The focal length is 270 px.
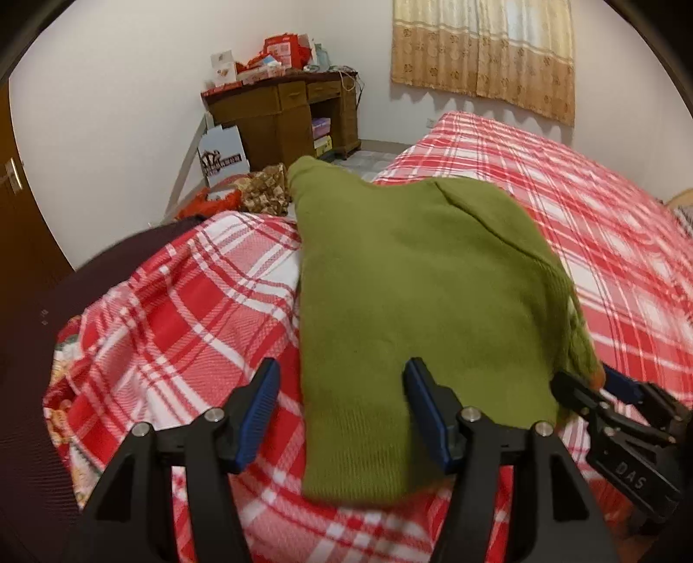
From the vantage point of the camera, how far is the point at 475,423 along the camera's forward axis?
6.7cm

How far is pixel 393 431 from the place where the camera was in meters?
0.091

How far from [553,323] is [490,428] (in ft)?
0.366

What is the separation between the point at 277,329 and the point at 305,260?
1.78 inches

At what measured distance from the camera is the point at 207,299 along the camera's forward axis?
0.603 feet

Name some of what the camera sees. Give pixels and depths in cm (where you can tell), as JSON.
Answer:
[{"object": "white carton", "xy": [223, 154], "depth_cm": 134.2}, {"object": "dark cover", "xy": [30, 346]}, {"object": "small green knit sweater", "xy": [415, 295], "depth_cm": 13.8}, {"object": "curtain", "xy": [484, 52]}, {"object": "red plaid bed", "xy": [182, 312], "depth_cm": 18.3}, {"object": "wooden desk", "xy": [282, 116], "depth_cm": 117.6}]

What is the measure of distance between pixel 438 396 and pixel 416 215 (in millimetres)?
153

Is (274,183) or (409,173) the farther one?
(274,183)

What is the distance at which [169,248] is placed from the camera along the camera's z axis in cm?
22.7

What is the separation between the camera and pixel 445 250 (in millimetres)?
169

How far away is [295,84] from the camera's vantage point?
1128 millimetres

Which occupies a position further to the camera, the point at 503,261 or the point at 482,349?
the point at 503,261

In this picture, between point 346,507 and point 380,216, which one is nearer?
point 346,507

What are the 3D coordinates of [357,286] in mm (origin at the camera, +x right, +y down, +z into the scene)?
(9, -4, 133)

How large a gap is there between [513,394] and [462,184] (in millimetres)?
190

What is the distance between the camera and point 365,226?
0.171 metres

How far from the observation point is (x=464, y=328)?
5.05 inches

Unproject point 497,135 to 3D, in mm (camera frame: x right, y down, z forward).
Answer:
(517, -522, 629)
